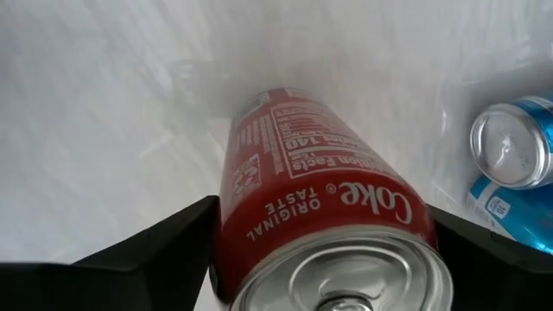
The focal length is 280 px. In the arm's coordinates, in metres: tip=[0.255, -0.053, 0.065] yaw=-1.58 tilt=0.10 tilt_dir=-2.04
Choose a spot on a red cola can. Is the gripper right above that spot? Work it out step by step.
Red cola can: pixel (325, 240)
Where the gripper would land: (304, 206)
Gap right in the image ~ -0.003 m
Gap up in the image ~ 0.018 m, ignoring height (the point only appears below the landing spot because of the viewpoint)
Image right, in the arm's axes = (cos(yaw), sin(yaw)) = (cos(-1.58), sin(-1.58)) = (-0.009, -1.000)
Image up, in the arm's axes = (-sin(yaw), cos(yaw)) = (1.000, -0.009)
Move = gap right * image right + gap up * image up = -0.003 * (-0.009, -1.000) + 0.018 * (1.000, -0.009) = (0.018, 0.003) m
Target = tip + move = (0.255, -0.053) + (0.018, 0.003) = (0.273, -0.050) m
Length of the move = sqrt(0.018**2 + 0.003**2) = 0.018 m
Lined up (within 0.02 m)? 0.018 < 0.02, so yes
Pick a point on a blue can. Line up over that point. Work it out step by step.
Blue can: pixel (515, 211)
Where the gripper would land: (304, 206)
Gap right in the image ~ 0.138 m
Gap up in the image ~ -0.036 m
Image right, in the arm's axes = (cos(yaw), sin(yaw)) = (cos(-1.58), sin(-1.58)) = (-0.009, -1.000)
Image up, in the arm's axes = (-sin(yaw), cos(yaw)) = (1.000, -0.009)
Move = gap right * image right + gap up * image up = 0.138 * (-0.009, -1.000) + (-0.036) * (1.000, -0.009) = (-0.037, -0.138) m
Target = tip + move = (0.255, -0.053) + (-0.037, -0.138) = (0.218, -0.191) m
Length of the move = sqrt((-0.037)**2 + (-0.138)**2) = 0.143 m
Lined up already (within 0.02 m)? 0.143 >= 0.02, so no
